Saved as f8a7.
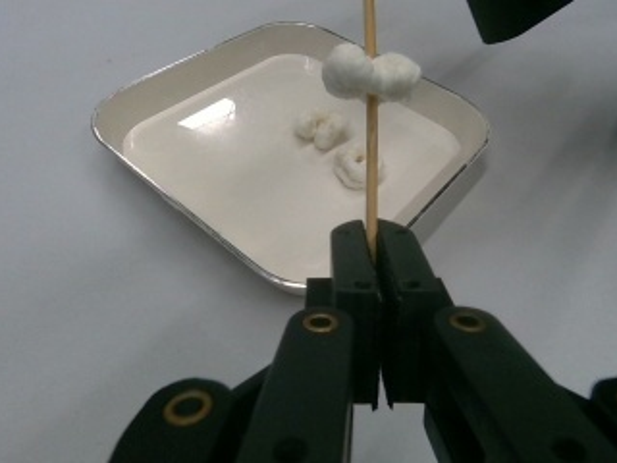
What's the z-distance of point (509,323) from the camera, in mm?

158

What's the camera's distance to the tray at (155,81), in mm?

213

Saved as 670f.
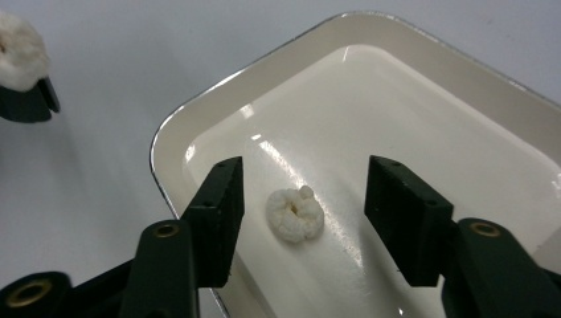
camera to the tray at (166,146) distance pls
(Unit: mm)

140

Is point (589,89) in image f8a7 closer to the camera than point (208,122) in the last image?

no

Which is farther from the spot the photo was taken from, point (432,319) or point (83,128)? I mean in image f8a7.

point (83,128)

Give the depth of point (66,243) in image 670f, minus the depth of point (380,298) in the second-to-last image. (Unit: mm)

54

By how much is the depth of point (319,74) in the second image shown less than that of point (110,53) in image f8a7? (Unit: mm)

90

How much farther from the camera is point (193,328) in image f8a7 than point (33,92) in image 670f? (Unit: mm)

57

